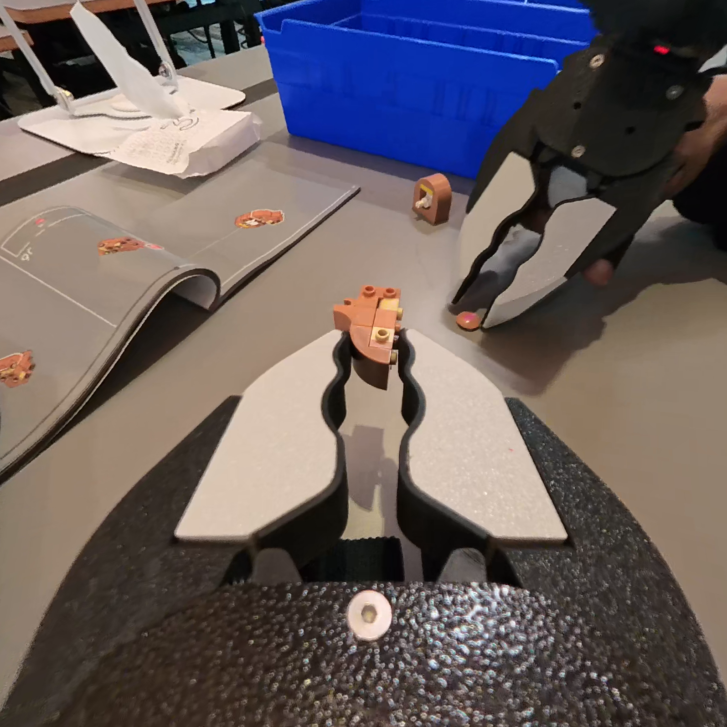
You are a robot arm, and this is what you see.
### Need depth of the brown brick build @ (370, 325) from the camera. Give it in cm.
13.1

### I need to know which is nearer the camera, the white bag @ (188, 141) or the open booklet @ (93, 287).
open booklet

### Is the spot at (255, 549) or the blue bins @ (410, 93) the nearer one?
spot at (255, 549)

### Relative to the camera, is the spot at (250, 258) nearer than the spot at (636, 349)?
no

### Depth to the spot at (249, 601), please. Give it in cm.
5.0

### Is the spot at (106, 451) or the spot at (351, 36) the nearer one?
spot at (106, 451)

### Need depth of the spot at (134, 413) from the camera. Give it in cm.
20.4

### What's the spatial distance between the spot at (106, 451) and the white bag @ (188, 141) (cm)?
30.5

